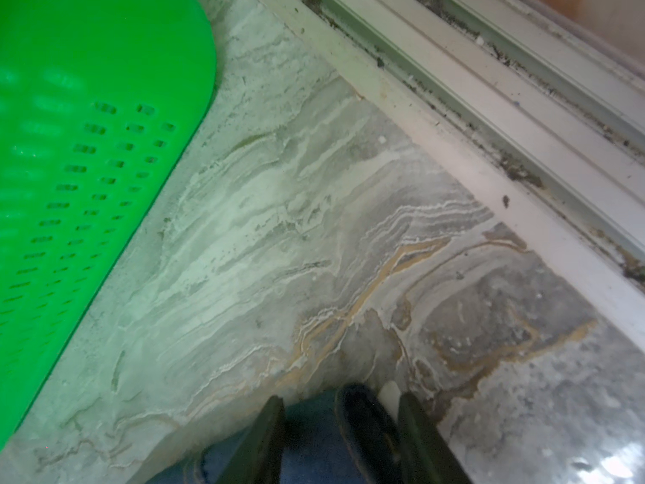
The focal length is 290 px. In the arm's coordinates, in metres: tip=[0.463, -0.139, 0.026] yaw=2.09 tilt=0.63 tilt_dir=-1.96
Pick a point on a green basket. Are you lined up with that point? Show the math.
Green basket: at (82, 79)
Where the gripper would land if lowered straight down: (349, 395)
Offset right in the picture ≈ -0.054 m
Offset up in the picture ≈ 0.093 m
Picture right, in the arm's axes = (cos(yaw), sin(yaw)) = (cos(2.09), sin(2.09)) = (-0.496, 0.868)
Picture up, in the arm's axes = (-sin(yaw), cos(yaw)) = (-0.868, -0.496)
Move = offset right × picture right + offset up × picture up = -0.054 × (-0.496, 0.868) + 0.093 × (-0.868, -0.496) = (-0.054, -0.093) m
Goal = tip + move = (0.463, -0.139) + (-0.054, -0.093) = (0.409, -0.232) m
Length of the move = √((-0.054)² + (-0.093)²) = 0.108 m
Lined up (within 0.02 m)? 0.108 ≥ 0.02, so no
